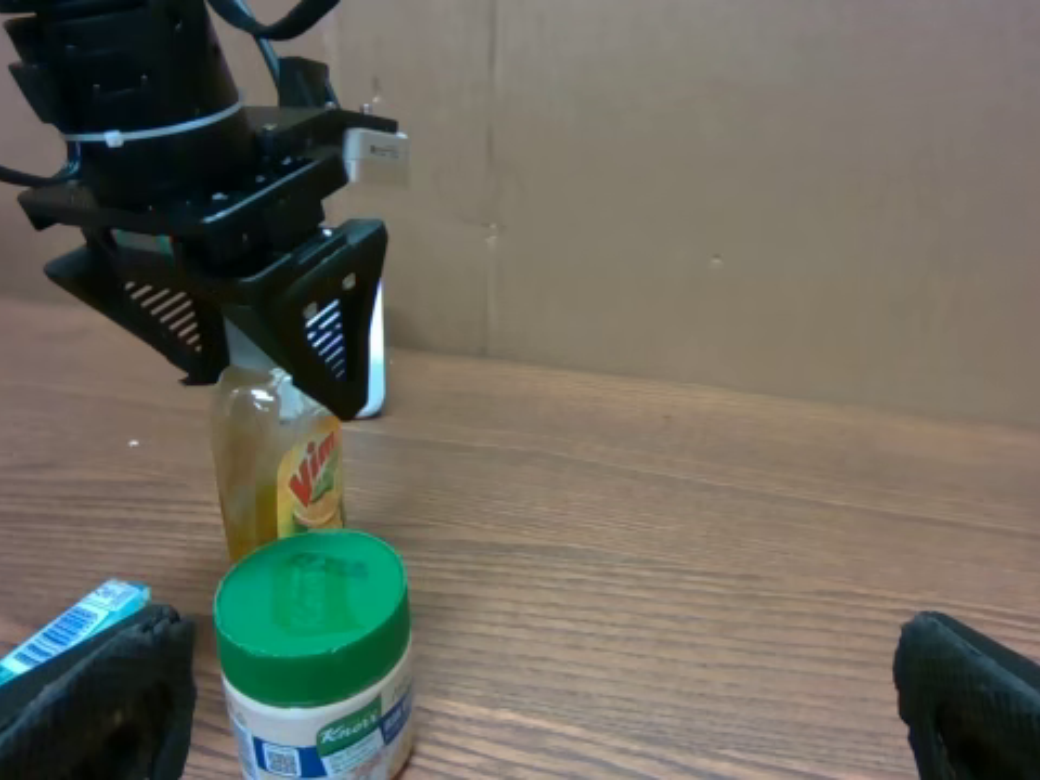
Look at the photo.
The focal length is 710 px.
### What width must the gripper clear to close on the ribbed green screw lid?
Around 6.1 centimetres, I'd say.

